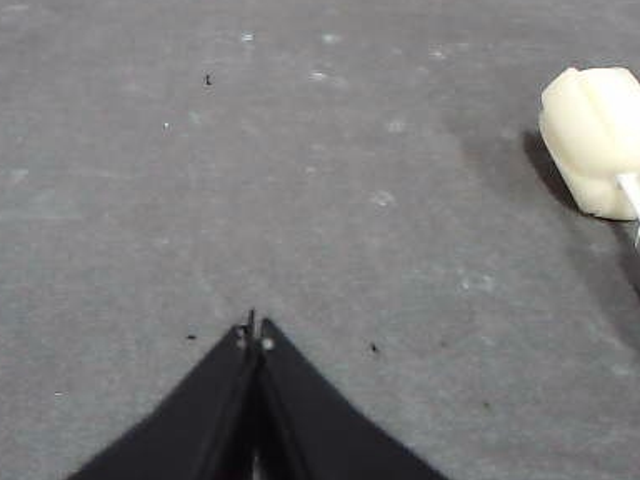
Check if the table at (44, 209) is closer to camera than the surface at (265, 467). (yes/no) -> no
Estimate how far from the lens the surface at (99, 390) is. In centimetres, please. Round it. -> 27
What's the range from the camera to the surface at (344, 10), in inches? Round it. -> 25
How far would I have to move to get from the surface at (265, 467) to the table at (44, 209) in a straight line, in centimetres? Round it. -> 28
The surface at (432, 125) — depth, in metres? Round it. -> 0.47
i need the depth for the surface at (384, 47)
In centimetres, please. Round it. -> 57
